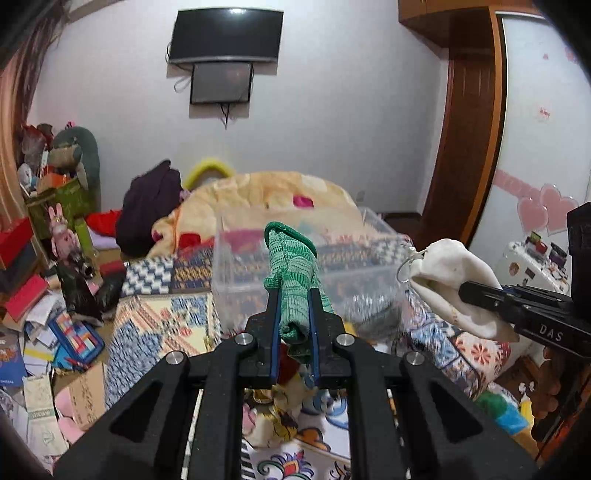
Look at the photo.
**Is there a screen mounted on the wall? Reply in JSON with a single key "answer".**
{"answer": "yes"}

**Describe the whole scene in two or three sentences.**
A cluttered bedroom is seen from behind a black gripper, which has a green knitted item between its fingers. A clear plastic bin sits on patterned bedding, with a yellowish blanket heaped behind it and piles of papers, toys and other belongings to the left. A dark screen hangs on the pale back wall, and another black gripper on the right is near a whitish cloth item.

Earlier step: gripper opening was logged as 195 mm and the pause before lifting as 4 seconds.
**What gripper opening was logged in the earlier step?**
195 mm

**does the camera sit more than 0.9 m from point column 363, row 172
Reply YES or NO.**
YES.

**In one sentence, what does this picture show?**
It shows a messy bedroom where black grippers are handling knitted or cloth items around a clear plastic bin on a bed.

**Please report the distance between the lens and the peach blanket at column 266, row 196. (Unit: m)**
0.85

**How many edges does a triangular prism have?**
Nine edges

